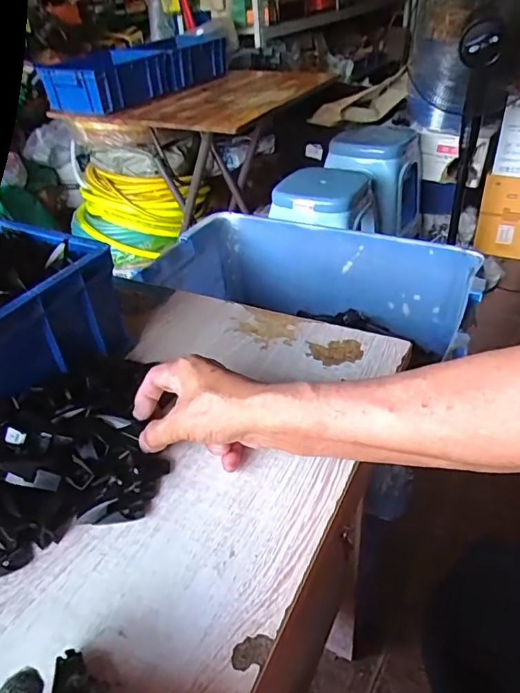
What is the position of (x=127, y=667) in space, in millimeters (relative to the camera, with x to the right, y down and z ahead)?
(-83, 201, 312)

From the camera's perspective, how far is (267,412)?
0.364 meters

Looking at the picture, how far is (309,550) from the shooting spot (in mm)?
365

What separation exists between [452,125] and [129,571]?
2109mm

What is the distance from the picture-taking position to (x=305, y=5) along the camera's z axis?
224.7 centimetres

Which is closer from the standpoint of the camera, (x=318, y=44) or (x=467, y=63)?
(x=467, y=63)

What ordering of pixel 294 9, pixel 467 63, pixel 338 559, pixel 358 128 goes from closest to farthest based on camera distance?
pixel 338 559, pixel 467 63, pixel 358 128, pixel 294 9

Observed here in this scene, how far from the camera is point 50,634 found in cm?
33.2

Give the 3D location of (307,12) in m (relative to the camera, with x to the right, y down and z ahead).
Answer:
(0.218, -1.523, 2.268)

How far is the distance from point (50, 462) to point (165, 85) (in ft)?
5.084

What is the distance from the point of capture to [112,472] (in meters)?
0.416

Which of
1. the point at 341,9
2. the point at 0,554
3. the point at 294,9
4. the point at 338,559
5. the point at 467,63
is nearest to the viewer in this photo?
the point at 0,554

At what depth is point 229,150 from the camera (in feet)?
7.351

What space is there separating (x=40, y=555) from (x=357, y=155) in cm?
178.9

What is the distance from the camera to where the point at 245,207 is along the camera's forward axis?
2.153 metres

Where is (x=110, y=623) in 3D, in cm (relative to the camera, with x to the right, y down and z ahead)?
(-10.1, 18.6, 33.4)

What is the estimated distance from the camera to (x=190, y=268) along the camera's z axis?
91.8cm

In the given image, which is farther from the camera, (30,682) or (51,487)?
(51,487)

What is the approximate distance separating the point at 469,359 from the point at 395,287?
1.874ft

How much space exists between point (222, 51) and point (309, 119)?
1.505 ft

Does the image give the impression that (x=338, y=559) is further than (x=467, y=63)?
No

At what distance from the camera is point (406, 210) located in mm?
2100

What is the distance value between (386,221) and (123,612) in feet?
6.205
